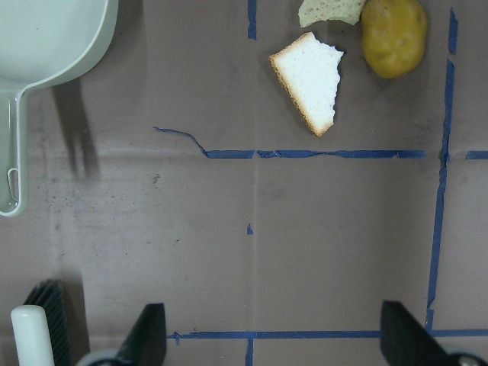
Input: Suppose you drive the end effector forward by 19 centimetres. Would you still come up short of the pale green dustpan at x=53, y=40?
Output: yes
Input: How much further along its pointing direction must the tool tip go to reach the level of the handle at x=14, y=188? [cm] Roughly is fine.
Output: 22 centimetres or so.
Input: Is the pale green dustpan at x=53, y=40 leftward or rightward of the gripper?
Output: Confirmed: left.
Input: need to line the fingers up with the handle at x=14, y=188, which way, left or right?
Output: Left.
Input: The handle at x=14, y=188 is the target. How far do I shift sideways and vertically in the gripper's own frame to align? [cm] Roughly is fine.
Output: The alignment correction needed for the handle at x=14, y=188 in gripper coordinates is 26 centimetres to the left and 3 centimetres up.
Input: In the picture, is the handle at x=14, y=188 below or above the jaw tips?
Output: In the picture, the handle at x=14, y=188 is above the jaw tips.
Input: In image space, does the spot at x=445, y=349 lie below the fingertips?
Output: Yes.
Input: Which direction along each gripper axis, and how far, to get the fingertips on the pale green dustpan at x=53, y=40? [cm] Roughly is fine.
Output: Shift 24 centimetres to the left, 19 centimetres up and 27 centimetres forward.
